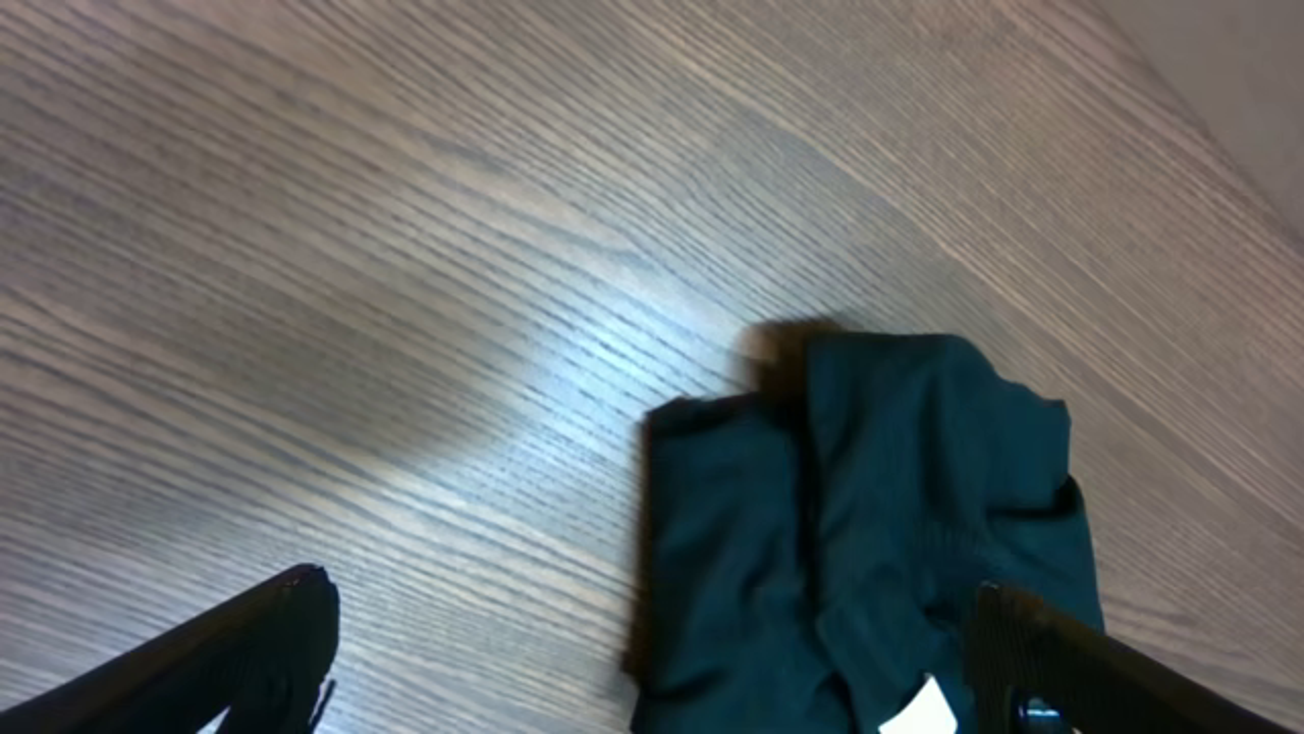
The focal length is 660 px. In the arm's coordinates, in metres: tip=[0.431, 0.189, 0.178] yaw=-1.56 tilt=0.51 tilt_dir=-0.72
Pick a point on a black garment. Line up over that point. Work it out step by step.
Black garment: at (871, 496)
Going straight down, the gripper lands at: (492, 417)
Gap right in the image ≈ 0.141 m
Gap up in the image ≈ -0.031 m
Image right, in the arm's axes = (cos(yaw), sin(yaw)) = (cos(-1.56), sin(-1.56)) = (0.011, -1.000)
Image up, in the arm's axes = (-sin(yaw), cos(yaw)) = (1.000, 0.011)
Move = gap right × image right + gap up × image up = 0.141 × (0.011, -1.000) + (-0.031) × (1.000, 0.011) = (-0.029, -0.141) m
Target = tip + move = (0.431, 0.189) + (-0.029, -0.141) = (0.402, 0.048) m
Length of the move = √((-0.029)² + (-0.141)²) = 0.144 m
Lined up before the move (within 0.02 m)? 0.144 ≥ 0.02, so no
